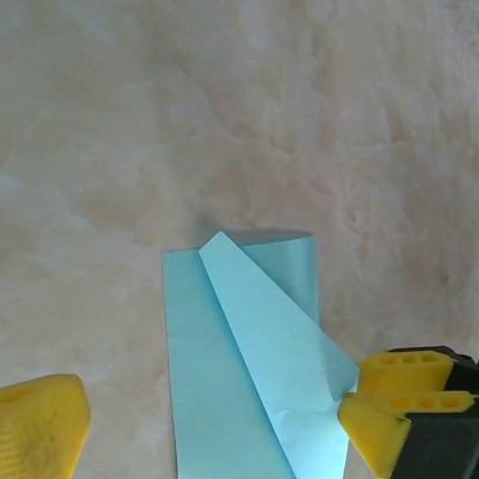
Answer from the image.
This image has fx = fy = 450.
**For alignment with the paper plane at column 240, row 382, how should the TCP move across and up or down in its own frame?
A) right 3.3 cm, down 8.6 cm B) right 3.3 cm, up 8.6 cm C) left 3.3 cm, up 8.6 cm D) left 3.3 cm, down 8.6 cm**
D

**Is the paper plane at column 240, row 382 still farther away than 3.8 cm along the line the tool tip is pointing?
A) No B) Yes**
B

